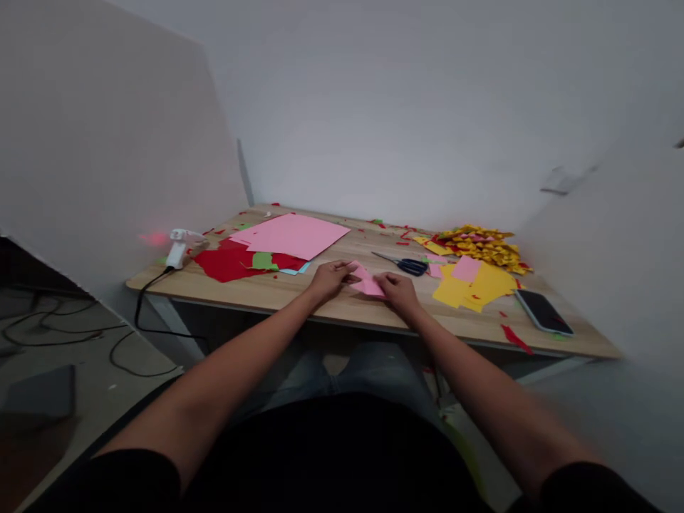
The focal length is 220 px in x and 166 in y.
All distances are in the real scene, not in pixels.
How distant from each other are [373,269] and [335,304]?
0.527ft

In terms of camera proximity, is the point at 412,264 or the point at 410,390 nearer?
the point at 410,390

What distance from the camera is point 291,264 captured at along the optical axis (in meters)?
0.540

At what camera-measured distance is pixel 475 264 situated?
65.6 centimetres

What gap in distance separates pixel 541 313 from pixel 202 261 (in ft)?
2.627

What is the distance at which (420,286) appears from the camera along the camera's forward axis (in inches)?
21.50

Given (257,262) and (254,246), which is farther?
(254,246)

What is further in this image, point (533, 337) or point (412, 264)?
point (412, 264)

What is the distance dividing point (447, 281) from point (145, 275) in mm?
671

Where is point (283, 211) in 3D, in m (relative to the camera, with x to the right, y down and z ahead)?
(-0.214, -0.218, 0.820)

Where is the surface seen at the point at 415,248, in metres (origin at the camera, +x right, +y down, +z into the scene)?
(0.242, -0.033, 0.725)

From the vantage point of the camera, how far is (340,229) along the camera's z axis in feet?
2.482

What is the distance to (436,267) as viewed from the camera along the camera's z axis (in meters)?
0.633

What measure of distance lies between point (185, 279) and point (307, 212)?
51.3cm

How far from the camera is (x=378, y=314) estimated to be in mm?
434

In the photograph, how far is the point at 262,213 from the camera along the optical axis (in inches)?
30.81

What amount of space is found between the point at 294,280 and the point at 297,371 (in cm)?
23.1

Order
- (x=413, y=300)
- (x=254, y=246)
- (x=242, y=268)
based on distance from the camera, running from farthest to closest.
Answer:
1. (x=254, y=246)
2. (x=242, y=268)
3. (x=413, y=300)

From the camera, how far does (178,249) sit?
47.3cm

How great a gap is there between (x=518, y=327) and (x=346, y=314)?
1.218 feet

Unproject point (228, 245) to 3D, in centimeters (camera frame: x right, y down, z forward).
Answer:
(-28.9, -3.9, 58.4)

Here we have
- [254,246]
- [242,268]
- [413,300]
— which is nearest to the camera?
[413,300]

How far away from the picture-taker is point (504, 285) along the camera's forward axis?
0.591 m
